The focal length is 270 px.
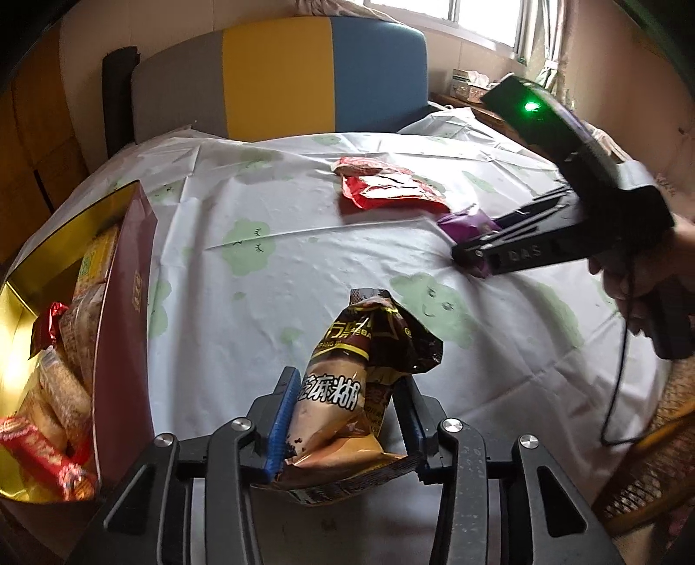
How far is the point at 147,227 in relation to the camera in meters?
0.191

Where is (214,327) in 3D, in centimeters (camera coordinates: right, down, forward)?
(-8.1, 1.5, 15.1)

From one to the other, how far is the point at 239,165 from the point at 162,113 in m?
0.764

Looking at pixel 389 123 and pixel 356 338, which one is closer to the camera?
pixel 356 338

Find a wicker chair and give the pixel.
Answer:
[652, 470]

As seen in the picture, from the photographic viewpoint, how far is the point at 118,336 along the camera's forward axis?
10.5 cm

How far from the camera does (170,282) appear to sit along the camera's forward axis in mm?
176

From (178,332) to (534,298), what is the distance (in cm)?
27.0

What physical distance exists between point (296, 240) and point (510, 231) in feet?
0.512

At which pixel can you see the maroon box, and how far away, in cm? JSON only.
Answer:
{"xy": [126, 304], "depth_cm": 12.4}

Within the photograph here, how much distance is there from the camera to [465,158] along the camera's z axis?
0.371 m

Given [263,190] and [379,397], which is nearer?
[379,397]

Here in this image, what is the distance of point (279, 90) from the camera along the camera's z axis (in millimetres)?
662

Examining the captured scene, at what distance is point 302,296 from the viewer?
6.67 inches

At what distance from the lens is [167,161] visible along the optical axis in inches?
12.99

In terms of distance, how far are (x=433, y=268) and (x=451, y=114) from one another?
86.3cm

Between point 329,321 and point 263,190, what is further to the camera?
point 263,190

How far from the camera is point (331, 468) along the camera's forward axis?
0.071 m

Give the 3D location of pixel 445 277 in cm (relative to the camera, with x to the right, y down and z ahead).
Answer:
(7.5, -1.9, 18.9)
